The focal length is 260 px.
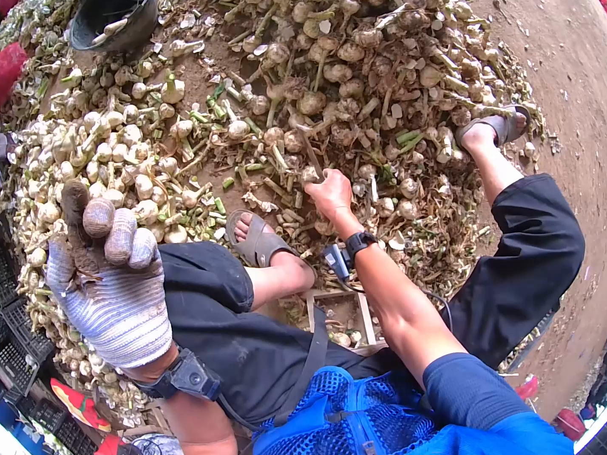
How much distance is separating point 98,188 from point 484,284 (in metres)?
0.804

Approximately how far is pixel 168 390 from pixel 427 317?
1.050 ft

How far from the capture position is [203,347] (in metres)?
0.251

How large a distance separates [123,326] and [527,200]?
0.557 m

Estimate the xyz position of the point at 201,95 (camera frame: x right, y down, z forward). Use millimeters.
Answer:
(-275, -347, 591)

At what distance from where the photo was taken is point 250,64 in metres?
0.575

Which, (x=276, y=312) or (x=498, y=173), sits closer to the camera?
(x=498, y=173)

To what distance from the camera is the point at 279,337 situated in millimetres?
345

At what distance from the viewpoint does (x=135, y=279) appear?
0.570 ft

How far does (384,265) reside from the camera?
39.3 centimetres

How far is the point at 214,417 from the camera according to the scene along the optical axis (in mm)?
253

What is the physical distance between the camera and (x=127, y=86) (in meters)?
0.528

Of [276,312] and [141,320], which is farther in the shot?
[276,312]

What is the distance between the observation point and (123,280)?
167mm

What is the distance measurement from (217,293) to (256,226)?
343mm

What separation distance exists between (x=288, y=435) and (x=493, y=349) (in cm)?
30.6

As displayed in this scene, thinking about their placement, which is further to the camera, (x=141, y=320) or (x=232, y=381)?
(x=232, y=381)

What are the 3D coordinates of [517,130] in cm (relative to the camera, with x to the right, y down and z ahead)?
(61.0, -27.5, 51.6)

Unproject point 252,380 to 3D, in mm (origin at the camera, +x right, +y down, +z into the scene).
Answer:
(-68, 199, 293)

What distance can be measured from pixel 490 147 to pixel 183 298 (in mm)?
701

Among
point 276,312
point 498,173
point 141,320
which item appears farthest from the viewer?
point 276,312

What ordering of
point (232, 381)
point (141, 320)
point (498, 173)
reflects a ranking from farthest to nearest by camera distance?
1. point (498, 173)
2. point (232, 381)
3. point (141, 320)

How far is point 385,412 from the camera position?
0.236 metres
